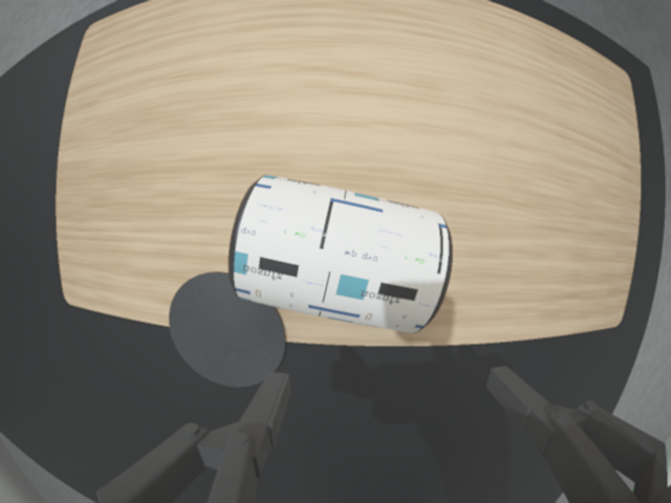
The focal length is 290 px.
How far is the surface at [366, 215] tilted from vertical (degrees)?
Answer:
Roughly 45 degrees
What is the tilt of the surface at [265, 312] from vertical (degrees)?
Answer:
Roughly 90 degrees
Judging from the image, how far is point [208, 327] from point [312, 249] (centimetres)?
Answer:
Roughly 13.7 centimetres
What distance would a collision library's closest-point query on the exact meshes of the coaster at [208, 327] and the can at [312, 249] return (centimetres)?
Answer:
Roughly 1.7 centimetres
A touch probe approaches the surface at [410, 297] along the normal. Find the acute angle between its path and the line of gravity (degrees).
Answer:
Roughly 10 degrees
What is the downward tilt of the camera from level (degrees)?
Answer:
Roughly 81 degrees
